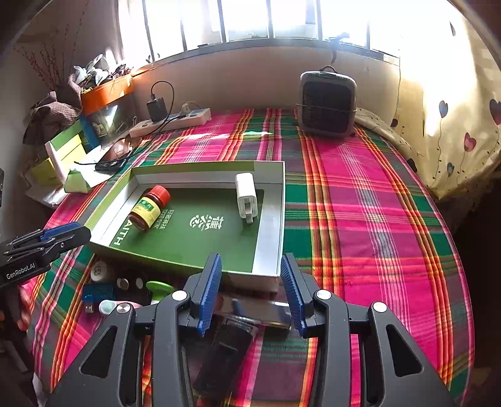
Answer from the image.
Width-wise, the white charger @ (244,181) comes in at 2cm.
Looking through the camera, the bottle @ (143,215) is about 20cm away.
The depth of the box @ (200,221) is 22cm.
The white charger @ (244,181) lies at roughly 21cm from the camera.
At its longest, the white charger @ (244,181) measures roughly 6cm.
